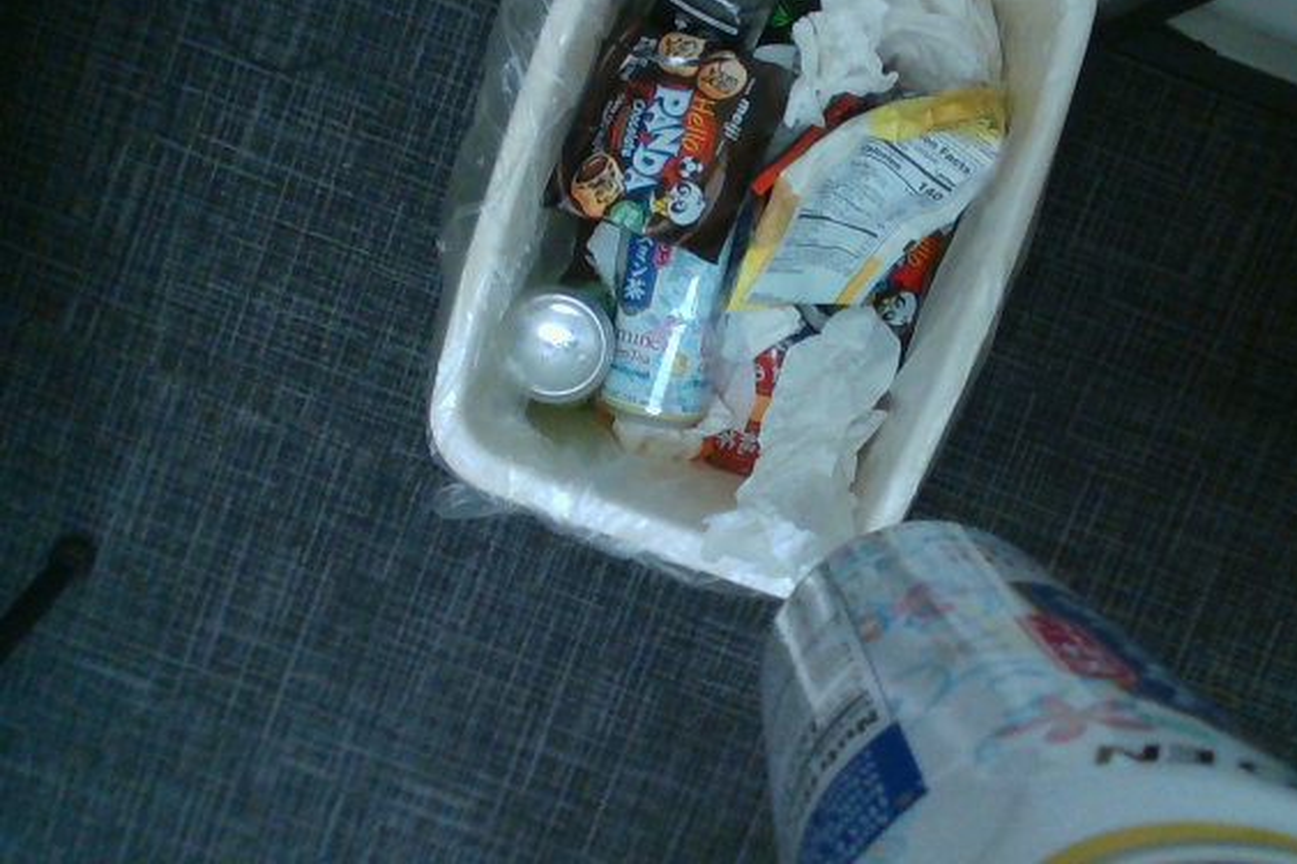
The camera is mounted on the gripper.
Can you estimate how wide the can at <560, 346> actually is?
49 mm
